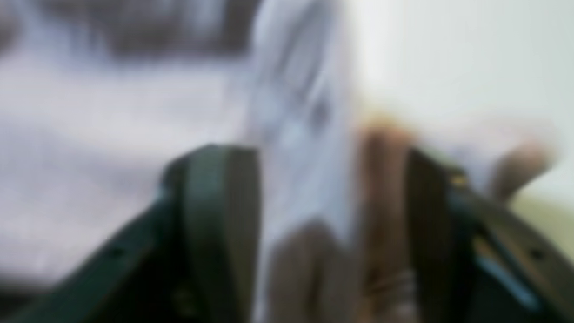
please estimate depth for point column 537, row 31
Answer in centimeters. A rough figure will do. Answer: 17
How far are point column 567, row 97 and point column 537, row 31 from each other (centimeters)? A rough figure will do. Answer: 3
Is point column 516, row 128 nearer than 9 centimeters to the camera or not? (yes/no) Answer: no
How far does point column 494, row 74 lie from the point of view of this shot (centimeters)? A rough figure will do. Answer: 17
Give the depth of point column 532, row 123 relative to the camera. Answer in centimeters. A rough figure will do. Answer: 15
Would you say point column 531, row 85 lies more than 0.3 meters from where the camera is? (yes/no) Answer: no
